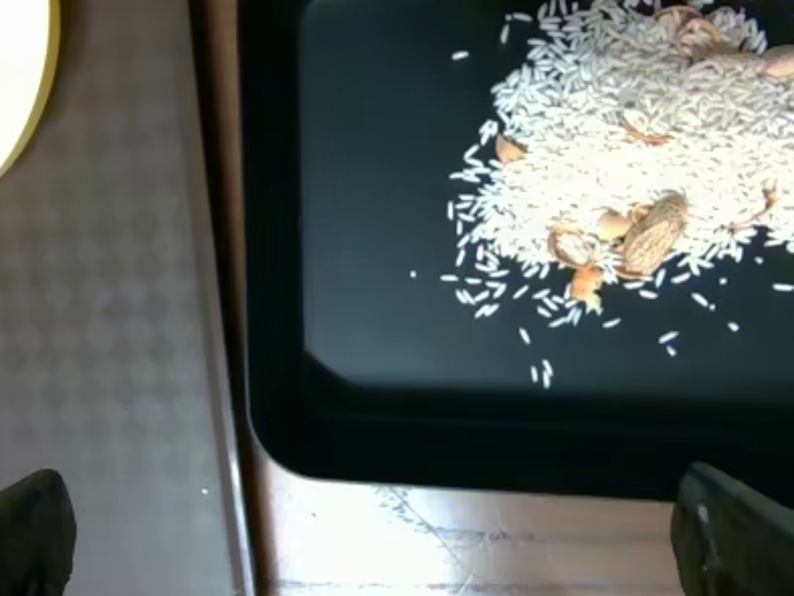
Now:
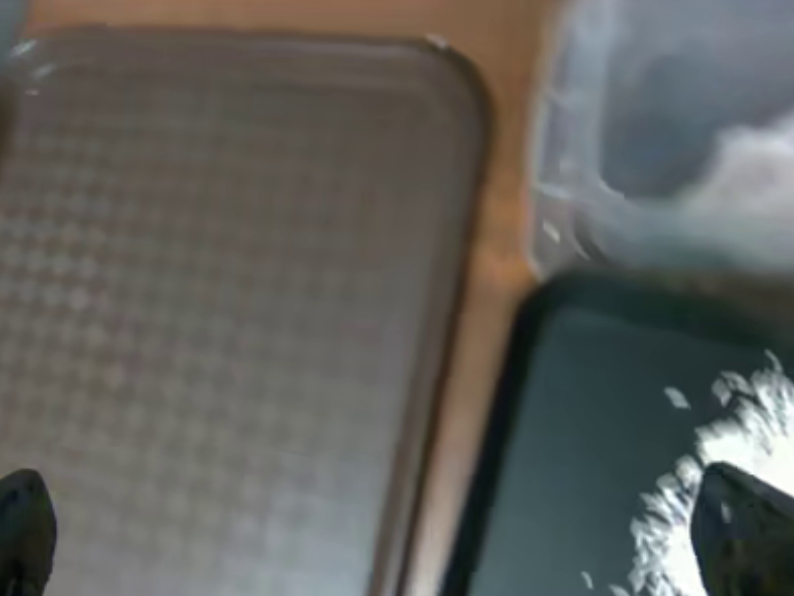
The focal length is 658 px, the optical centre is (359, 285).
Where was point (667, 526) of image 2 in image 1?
[482, 198]
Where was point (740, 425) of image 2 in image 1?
[534, 68]
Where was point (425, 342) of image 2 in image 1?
[189, 83]
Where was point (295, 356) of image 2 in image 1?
[59, 145]
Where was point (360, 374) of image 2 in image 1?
[133, 142]
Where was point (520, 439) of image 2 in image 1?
[316, 157]
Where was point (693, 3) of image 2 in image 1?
out of view
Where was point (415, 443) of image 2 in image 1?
[211, 197]
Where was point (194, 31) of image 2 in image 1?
out of view
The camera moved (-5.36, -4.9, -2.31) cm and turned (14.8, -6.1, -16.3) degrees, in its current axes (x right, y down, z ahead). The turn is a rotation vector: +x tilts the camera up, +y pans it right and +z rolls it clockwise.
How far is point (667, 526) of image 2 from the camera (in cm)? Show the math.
Same point in image 1: (482, 198)
Lens distortion: small
Corrected for the turn = (482, 198) rotated by (-14.8, 6.1, 16.3) degrees = (552, 416)
Parallax in x = 552 - 667 = -115 px
Pixels from centre = 552 - 359 = 193 px
Depth = (focal length × move right - pixels from centre × move ahead) / parallax = (658 × (-5.36) - 193 × (-2.31)) / (-115) = (-3526.88 - (-445.83)) / (-115) = -3081.05 / (-115) = 26.8 cm
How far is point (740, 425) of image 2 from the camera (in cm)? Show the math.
Same point in image 1: (534, 68)
Lens distortion: small
Corrected for the turn = (534, 68) rotated by (-14.8, 6.1, 16.3) degrees = (633, 305)
Parallax in y = 305 - 425 = -120 px
Pixels from centre = 305 - 285 = 20 px
Depth = (focal length × move down - pixels from centre × move ahead) / parallax = (658 × (-4.9) - 20 × (-2.31)) / (-120) = (-3224.2 - (-46.2)) / (-120) = -3178 / (-120) = 26.5 cm
